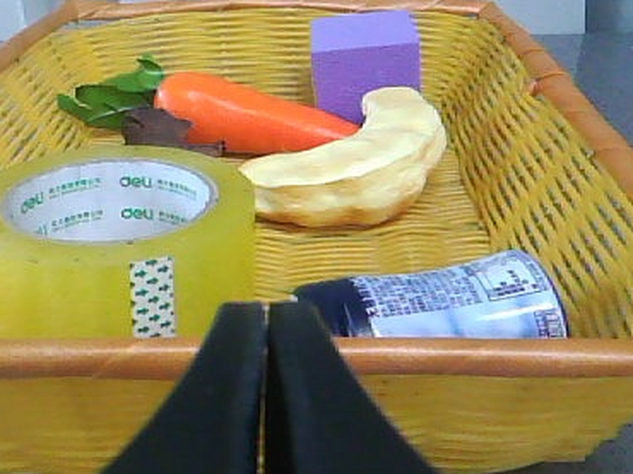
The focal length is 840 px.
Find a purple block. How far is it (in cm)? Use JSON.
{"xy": [363, 64], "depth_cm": 45.2}
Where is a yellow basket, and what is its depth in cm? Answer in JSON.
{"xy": [577, 134], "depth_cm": 34.0}
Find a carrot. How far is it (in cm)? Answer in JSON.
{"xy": [255, 113], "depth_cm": 45.1}
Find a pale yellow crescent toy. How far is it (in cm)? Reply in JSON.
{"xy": [356, 165], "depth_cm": 37.4}
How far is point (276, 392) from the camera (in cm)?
9.2
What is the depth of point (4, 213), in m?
0.305
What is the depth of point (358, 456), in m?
0.076
